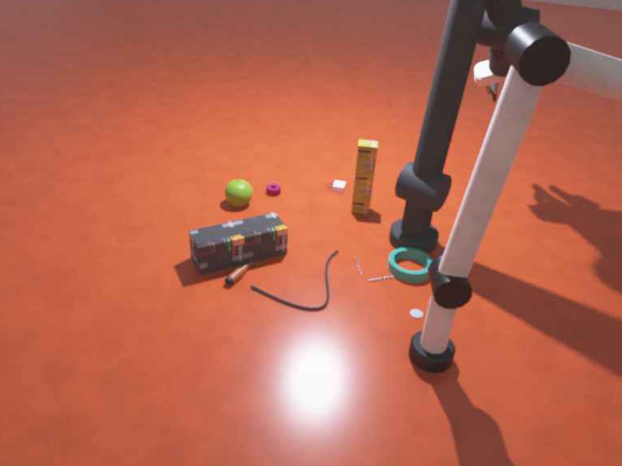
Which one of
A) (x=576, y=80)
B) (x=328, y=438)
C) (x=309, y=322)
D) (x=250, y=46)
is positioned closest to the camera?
(x=576, y=80)

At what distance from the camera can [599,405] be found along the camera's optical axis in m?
0.914

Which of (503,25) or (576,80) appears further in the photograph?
(503,25)

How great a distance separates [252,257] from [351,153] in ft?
2.063

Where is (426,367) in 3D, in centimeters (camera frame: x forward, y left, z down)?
(94.6, -20.3, 23.7)

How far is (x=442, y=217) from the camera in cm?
139.0

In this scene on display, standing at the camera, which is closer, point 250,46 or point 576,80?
point 576,80

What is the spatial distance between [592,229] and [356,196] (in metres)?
0.615

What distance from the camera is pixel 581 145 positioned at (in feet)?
5.964

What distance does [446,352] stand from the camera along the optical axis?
3.115 feet

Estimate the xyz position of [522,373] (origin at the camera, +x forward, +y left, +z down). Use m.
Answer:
(0.964, -0.380, 0.253)

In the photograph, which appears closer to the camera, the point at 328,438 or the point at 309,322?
the point at 328,438

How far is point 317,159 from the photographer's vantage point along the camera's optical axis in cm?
162.8

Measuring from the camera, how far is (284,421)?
0.856m

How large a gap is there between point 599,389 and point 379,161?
901mm

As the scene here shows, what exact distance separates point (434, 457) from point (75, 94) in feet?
5.783

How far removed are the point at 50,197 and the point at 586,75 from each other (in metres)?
1.232

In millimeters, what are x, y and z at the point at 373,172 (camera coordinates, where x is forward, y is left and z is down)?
(1314, -152, -149)

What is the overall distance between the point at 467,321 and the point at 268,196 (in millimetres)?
623

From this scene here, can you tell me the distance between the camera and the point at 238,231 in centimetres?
115.9

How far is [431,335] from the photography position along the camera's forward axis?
928 mm

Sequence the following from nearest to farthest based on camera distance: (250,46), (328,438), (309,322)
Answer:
(328,438)
(309,322)
(250,46)

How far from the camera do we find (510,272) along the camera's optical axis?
1.209 metres
